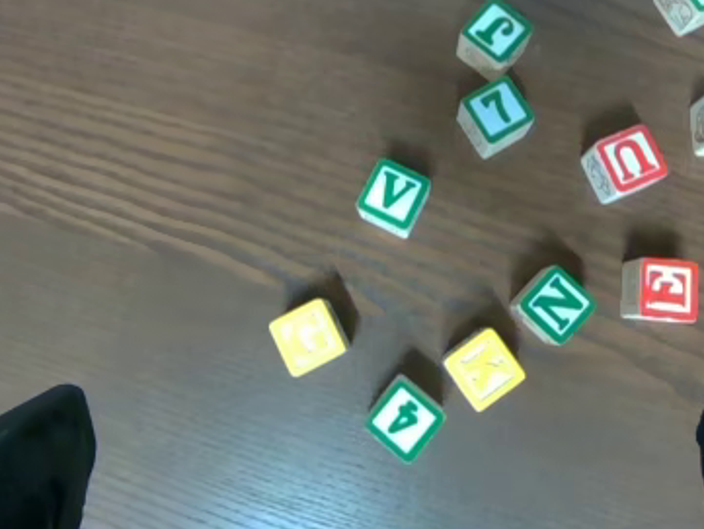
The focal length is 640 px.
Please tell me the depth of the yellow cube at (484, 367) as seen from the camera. 31.5 centimetres
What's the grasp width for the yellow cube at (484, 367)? 3.0 centimetres
